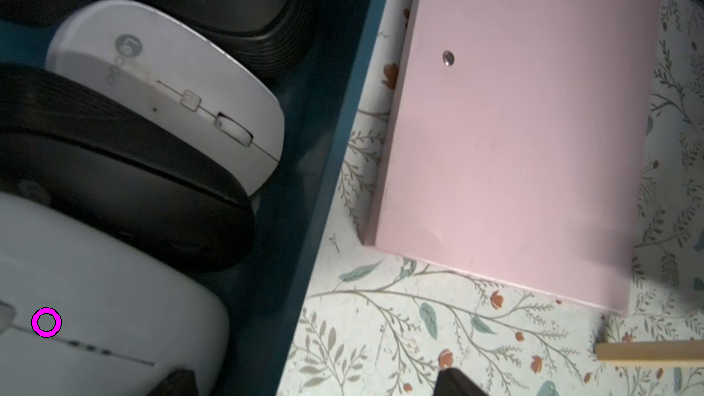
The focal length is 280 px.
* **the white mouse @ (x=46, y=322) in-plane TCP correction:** left: 2.6 inches, up: 1.4 inches
